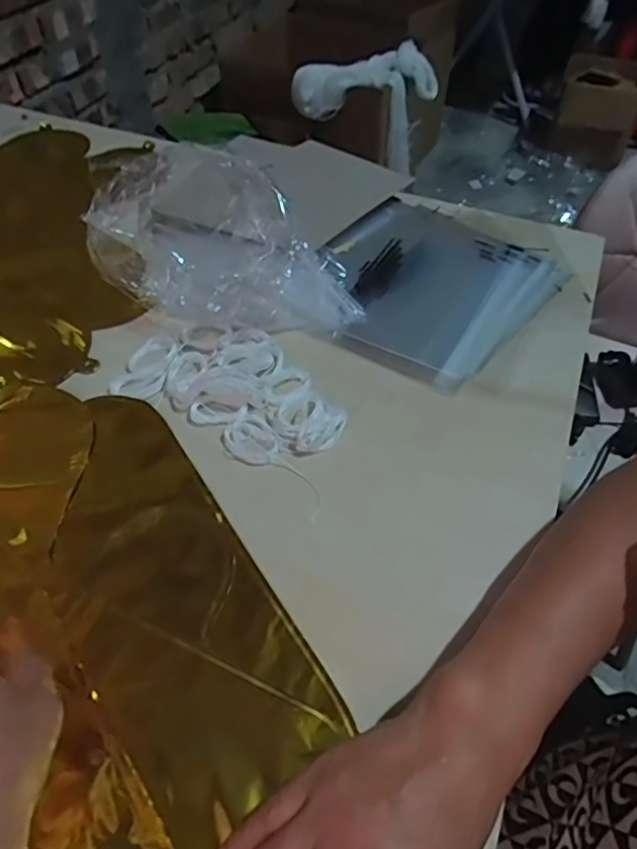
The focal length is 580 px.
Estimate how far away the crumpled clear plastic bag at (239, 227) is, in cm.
51.8
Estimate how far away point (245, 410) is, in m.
0.47
